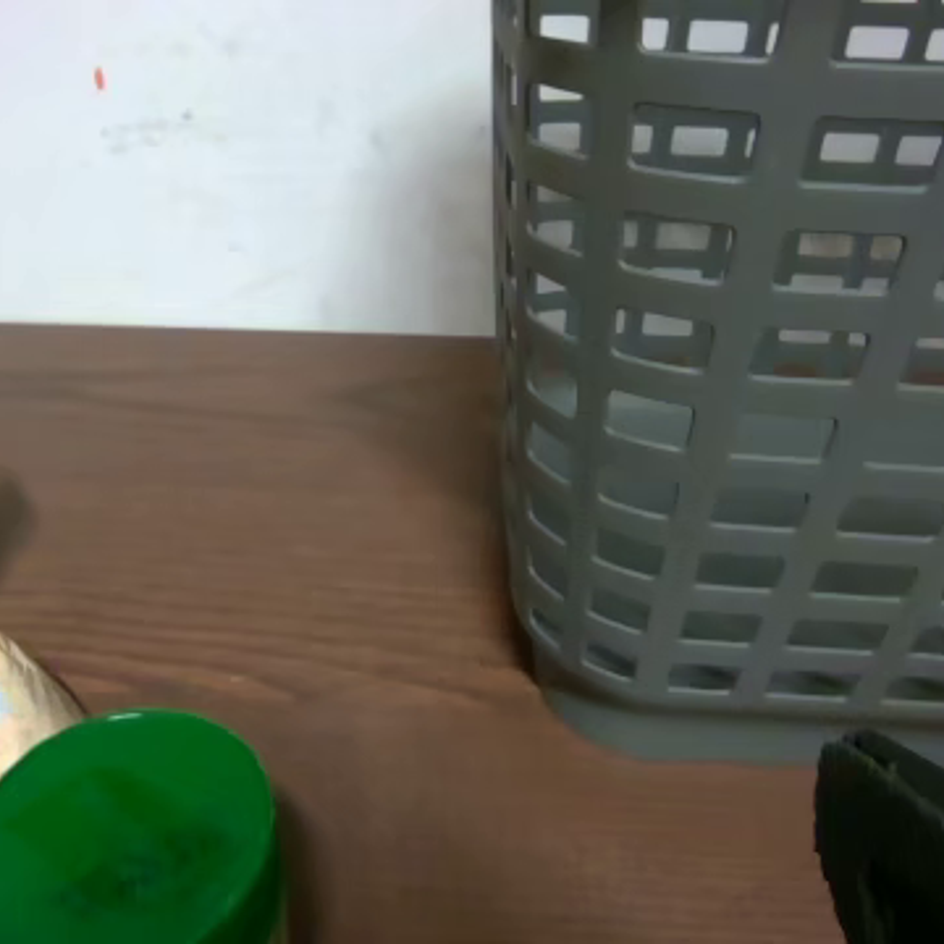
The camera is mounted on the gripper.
Q: can u tell if the green plastic lid is left or right of gripper
A: Left
Q: What forward distance along the approach axis separates the fingertips from the green plastic lid?
A: 5.3 cm
Q: On the wrist camera, does the arm need to shift up or down to be pointed dead at the green plastic lid?
A: Down
